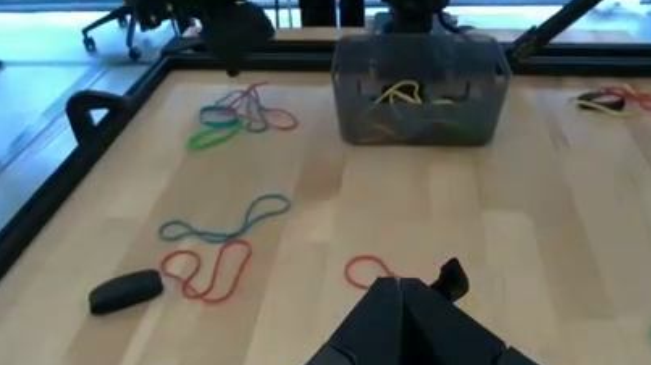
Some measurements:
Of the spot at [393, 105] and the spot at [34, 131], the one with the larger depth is the spot at [34, 131].
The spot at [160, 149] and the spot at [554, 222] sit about 43.9 centimeters from each other.
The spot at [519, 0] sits 318.3 centimeters from the camera.
